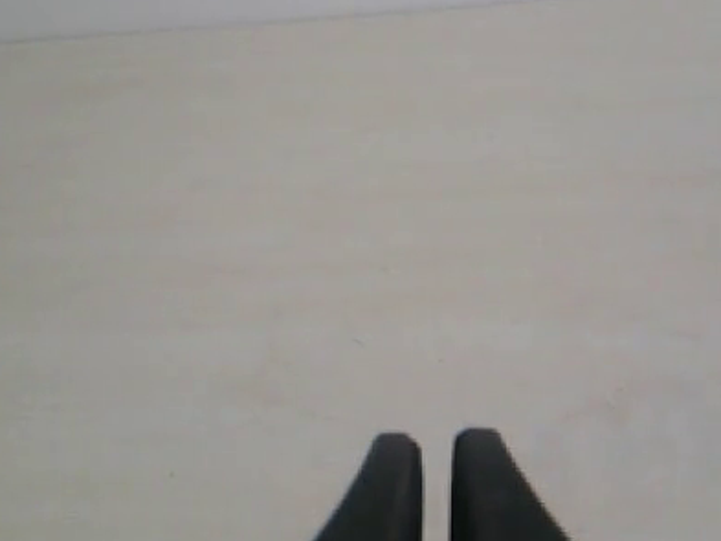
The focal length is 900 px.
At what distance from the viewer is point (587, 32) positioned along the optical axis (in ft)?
1.917

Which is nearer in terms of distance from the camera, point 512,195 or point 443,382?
point 443,382

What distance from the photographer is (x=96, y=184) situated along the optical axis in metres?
0.540

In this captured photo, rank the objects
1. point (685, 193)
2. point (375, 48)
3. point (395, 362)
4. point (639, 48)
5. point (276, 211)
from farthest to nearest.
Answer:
1. point (375, 48)
2. point (639, 48)
3. point (276, 211)
4. point (685, 193)
5. point (395, 362)

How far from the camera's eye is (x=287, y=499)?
1.100ft

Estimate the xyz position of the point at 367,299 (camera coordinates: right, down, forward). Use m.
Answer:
(0.003, 0.013, 0.414)

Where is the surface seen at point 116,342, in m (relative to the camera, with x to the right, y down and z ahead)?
(-0.110, 0.032, 0.424)

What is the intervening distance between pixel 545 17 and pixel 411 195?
0.717 ft

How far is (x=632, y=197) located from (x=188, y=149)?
26.7cm

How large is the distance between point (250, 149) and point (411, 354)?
0.695ft

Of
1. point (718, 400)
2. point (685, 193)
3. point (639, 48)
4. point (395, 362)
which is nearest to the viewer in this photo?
point (718, 400)

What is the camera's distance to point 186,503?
343mm

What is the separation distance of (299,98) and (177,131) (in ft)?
0.259

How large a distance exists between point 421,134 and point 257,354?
0.607 ft

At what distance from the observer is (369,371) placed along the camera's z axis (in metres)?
0.378

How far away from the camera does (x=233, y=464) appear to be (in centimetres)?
35.3

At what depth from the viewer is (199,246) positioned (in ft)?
1.545

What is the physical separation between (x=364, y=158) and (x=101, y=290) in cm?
15.7

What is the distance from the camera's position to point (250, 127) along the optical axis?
22.19 inches

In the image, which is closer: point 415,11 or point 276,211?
point 276,211

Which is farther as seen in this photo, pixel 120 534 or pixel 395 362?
pixel 395 362

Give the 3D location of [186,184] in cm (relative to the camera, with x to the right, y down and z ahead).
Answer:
(-9.8, -4.9, 52.2)

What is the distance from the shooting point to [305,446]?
1.157ft
